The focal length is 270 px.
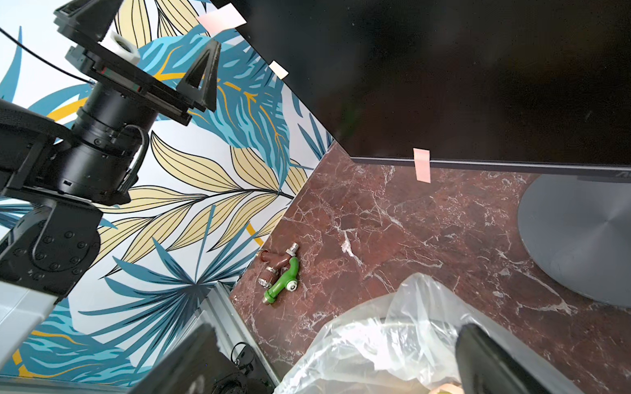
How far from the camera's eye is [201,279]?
28.86 inches

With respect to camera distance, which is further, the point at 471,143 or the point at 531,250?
the point at 531,250

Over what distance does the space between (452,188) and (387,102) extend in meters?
0.298

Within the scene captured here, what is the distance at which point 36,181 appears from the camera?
26.7cm

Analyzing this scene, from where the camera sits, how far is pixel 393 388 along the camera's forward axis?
277mm

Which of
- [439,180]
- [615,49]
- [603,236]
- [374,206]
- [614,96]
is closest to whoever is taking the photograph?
[615,49]

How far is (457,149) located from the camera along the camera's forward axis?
29.6 centimetres

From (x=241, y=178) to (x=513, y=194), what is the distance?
583mm

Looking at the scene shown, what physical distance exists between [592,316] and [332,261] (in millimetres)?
399

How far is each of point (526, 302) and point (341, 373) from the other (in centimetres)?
30.1

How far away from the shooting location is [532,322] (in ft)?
1.139

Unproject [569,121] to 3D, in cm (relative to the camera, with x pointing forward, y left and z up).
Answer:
(20.1, -20.3, 5.7)

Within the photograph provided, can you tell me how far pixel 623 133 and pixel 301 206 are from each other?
0.597 m

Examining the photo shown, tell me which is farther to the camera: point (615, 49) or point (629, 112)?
point (629, 112)

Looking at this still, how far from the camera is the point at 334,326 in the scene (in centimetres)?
21.9

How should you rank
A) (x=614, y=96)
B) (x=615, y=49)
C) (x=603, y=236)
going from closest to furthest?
(x=615, y=49) < (x=614, y=96) < (x=603, y=236)

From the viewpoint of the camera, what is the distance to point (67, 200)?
27.0 cm

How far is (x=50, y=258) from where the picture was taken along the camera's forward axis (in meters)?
0.264

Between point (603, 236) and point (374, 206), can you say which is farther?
point (374, 206)

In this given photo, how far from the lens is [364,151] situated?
39.4 centimetres

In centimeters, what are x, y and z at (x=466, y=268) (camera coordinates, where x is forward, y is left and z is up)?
(42.2, -23.9, -10.4)

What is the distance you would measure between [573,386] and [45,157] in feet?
1.343

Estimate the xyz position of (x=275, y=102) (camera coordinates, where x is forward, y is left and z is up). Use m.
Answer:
(0.694, 0.100, 0.225)
